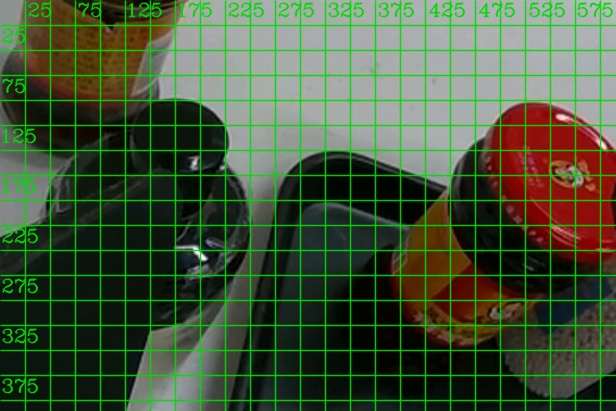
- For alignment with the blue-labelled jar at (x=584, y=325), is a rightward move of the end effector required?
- Yes
